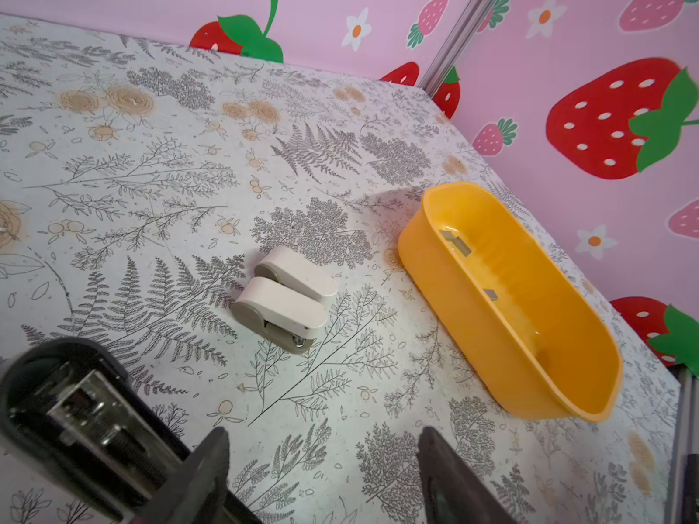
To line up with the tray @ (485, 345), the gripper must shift right.
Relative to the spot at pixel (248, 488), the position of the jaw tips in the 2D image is higher.
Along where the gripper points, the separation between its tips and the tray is 153 mm.
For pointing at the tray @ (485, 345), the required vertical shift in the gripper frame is down.
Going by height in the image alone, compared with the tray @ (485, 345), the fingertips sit lower.
